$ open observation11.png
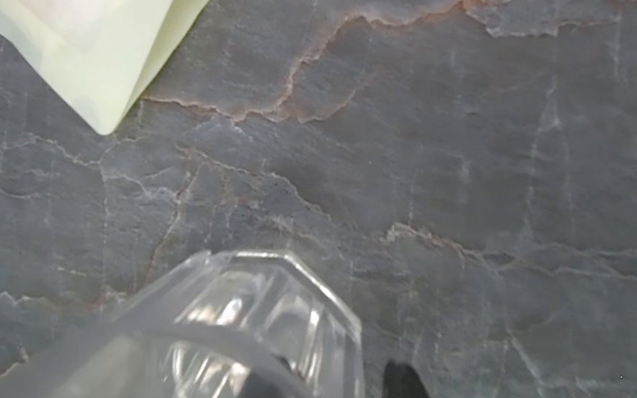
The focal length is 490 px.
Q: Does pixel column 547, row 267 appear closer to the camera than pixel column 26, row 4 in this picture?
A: Yep.
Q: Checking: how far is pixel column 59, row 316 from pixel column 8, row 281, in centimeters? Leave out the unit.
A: 2.4
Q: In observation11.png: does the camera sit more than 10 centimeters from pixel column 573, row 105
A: Yep.
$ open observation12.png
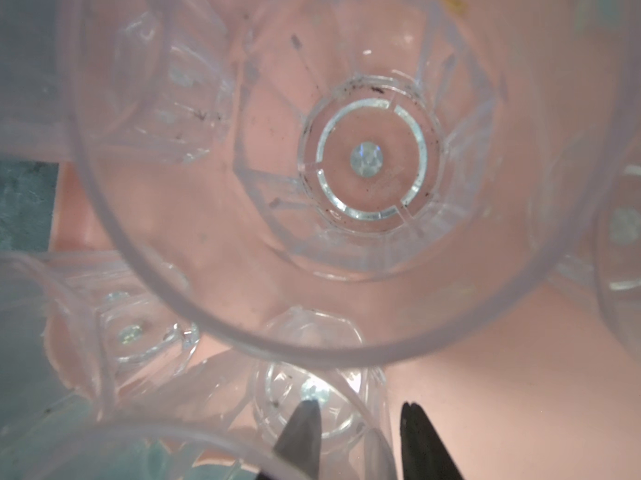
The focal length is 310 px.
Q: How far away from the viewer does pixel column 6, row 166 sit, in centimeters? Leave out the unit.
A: 18.2
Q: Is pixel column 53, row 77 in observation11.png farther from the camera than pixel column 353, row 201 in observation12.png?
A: Yep.
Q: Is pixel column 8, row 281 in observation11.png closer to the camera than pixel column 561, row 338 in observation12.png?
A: Nope.
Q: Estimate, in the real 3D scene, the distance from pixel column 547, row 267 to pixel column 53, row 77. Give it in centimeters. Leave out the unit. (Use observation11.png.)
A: 16.3
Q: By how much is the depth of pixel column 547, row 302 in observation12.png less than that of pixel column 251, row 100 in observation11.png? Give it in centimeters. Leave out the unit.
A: 3.8
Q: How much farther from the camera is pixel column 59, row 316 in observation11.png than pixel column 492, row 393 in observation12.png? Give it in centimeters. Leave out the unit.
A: 4.9
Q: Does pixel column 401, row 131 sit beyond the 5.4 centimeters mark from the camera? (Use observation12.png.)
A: Yep.
